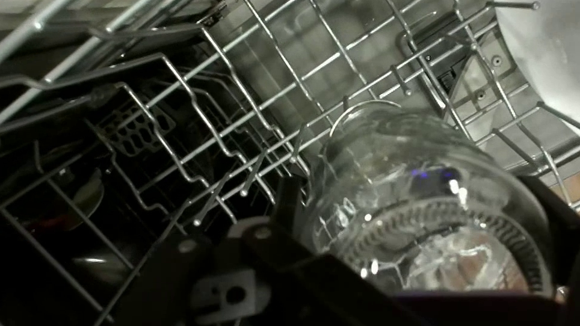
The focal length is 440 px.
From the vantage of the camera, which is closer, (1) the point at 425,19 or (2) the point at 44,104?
(2) the point at 44,104

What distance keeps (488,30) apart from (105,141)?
323 millimetres

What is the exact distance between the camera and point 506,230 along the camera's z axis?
0.129m

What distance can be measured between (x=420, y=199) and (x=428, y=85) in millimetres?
243

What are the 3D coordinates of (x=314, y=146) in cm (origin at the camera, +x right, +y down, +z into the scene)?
(2.1, -1.4, 37.7)

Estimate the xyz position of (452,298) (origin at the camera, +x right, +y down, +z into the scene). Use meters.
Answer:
(0.035, 0.029, 0.094)

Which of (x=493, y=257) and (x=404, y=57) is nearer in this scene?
(x=493, y=257)

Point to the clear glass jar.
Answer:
(397, 152)

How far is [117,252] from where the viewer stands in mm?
375

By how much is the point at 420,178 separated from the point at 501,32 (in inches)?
9.67

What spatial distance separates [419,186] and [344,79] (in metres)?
0.228

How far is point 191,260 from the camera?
107 mm

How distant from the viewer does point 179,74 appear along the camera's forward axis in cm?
36.2

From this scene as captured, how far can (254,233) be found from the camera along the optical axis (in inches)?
4.65

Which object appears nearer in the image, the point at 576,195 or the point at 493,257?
the point at 493,257

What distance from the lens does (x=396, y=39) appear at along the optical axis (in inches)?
13.33

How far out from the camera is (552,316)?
86 millimetres

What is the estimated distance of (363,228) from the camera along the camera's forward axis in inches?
5.48
